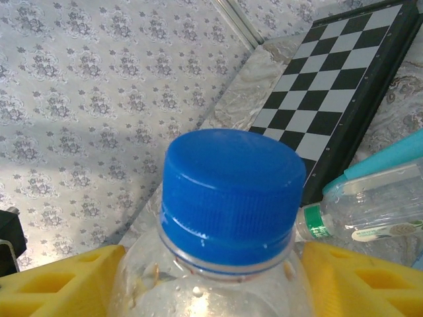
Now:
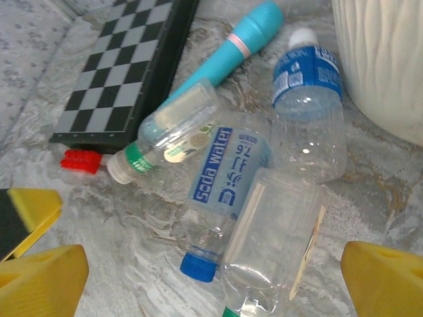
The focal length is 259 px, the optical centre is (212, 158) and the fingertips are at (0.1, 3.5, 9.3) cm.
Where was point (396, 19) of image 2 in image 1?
out of view
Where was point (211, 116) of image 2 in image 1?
out of view
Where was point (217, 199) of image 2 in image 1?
out of view
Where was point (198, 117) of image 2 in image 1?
[411, 208]
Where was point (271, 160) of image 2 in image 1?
out of view
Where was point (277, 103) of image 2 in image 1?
out of view
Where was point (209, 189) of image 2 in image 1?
out of view
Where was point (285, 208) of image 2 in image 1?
out of view
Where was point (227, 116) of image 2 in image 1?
out of view
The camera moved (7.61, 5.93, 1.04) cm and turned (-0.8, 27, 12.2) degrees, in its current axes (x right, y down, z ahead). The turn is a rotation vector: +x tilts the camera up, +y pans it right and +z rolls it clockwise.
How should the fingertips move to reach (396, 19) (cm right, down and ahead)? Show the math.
In image 1: out of view, so can't triangulate
Depth by eye ≈ 13.2 cm
Right of the camera ≈ 9.5 cm
Down from the camera ≈ -7.2 cm
Offset = (right, down, depth) - fingertips = (9.5, -7.2, 13.2) - (0.1, 3.5, 9.3) = (9.4, -10.7, 3.9) cm
If I closed now, would that point be between the fingertips? no
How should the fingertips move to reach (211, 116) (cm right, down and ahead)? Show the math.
In image 1: out of view, so can't triangulate
Depth by eye ≈ 27.4 cm
Right of the camera = (x - centre x) · depth / focal length = (211 - 212) · 27.4 / 259 = -0.1 cm
Down from the camera = (y - centre y) · depth / focal length = (116 - 158) · 27.4 / 259 = -4.4 cm
Offset = (right, down, depth) - fingertips = (-0.1, -4.4, 27.4) - (0.1, 3.5, 9.3) = (-0.2, -7.9, 18.1) cm
If I closed now, would that point be between the fingertips? no
